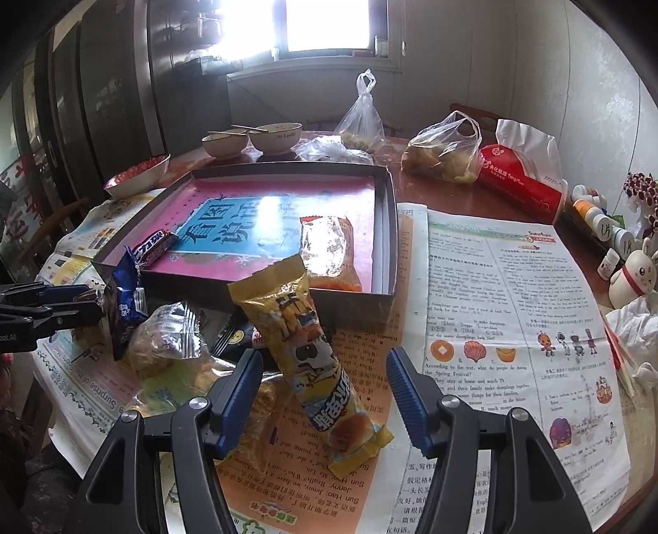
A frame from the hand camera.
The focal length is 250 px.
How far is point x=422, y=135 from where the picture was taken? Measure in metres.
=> 0.371m.
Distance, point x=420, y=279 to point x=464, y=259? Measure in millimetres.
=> 69mm.
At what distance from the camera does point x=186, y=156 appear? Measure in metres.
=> 0.574m.
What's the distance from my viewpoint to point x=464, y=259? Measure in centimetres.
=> 23.2cm.
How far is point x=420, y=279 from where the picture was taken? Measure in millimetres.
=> 209mm.
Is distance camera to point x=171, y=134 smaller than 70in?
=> Yep.
